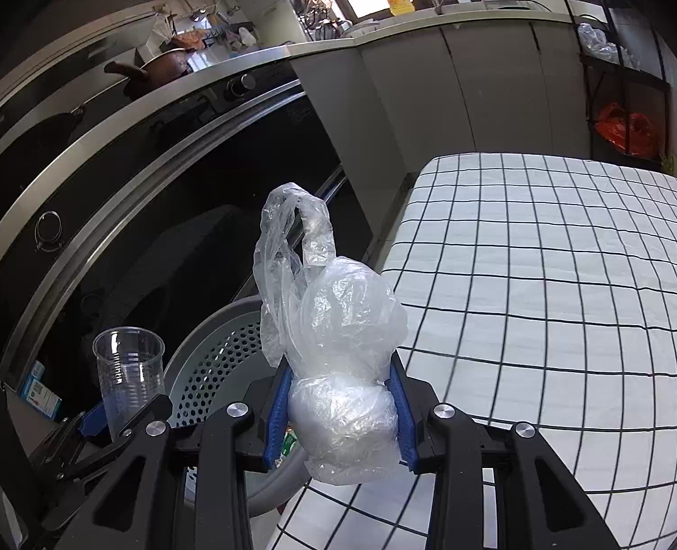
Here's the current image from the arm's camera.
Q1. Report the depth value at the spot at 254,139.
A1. 52.0 cm

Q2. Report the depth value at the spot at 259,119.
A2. 52.3 cm

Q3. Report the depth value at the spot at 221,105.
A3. 43.5 cm

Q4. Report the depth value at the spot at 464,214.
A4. 32.9 cm

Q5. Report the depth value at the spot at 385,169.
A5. 104.1 cm

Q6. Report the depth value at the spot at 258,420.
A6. 7.4 cm

